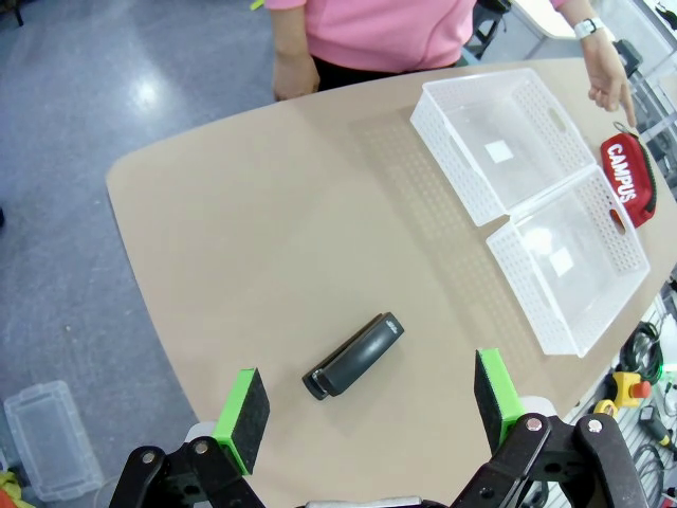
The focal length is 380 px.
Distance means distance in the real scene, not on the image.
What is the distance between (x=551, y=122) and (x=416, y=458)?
1.985 ft

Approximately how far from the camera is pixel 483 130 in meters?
0.592

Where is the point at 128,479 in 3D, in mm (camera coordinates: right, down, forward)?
(-53, 56, 76)

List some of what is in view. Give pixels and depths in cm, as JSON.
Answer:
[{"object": "stapler", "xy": [353, 354], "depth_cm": 37.9}]

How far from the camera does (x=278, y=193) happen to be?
1.519 feet

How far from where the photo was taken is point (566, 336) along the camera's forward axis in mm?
435

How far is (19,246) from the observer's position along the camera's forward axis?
110.9 centimetres

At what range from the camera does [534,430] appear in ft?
0.275

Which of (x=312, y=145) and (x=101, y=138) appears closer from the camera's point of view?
(x=312, y=145)

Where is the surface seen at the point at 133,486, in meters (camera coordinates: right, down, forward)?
(-0.051, 0.056, 0.074)

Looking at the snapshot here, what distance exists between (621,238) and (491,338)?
0.347m

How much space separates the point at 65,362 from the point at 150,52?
1.451 m

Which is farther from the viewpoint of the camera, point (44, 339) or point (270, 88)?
point (270, 88)

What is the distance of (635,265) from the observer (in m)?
0.549

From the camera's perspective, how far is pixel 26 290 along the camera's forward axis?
3.519 feet

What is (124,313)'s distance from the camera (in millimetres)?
1159

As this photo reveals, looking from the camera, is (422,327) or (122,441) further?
(122,441)

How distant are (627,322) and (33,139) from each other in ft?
6.924
